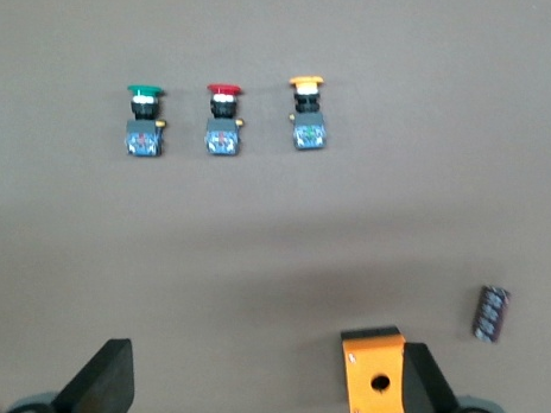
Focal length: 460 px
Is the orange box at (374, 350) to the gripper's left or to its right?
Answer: right
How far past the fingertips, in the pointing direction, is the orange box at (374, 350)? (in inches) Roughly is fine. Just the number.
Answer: 13
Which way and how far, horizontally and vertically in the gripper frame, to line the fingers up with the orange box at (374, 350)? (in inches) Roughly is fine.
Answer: 4 right; 6 down
